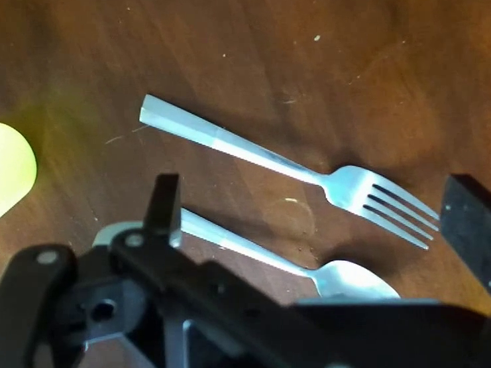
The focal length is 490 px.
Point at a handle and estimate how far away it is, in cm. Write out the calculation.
Location: (166, 117)
Edge pixels: (141, 106), (319, 184)
Apparent size = √((319 - 141)² + (184 - 106)²) = 194 px
Actual size ≈ 11.9 cm
Depth = focal length × actual size / apparent size = 490 × 11.9 / 194 = 30.1 cm
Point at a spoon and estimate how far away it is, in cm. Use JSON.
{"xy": [342, 280], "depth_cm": 29.7}
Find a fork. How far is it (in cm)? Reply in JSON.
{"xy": [360, 191], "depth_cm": 28.3}
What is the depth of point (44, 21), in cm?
30.9
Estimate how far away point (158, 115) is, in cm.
30.4
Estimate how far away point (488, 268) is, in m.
0.133
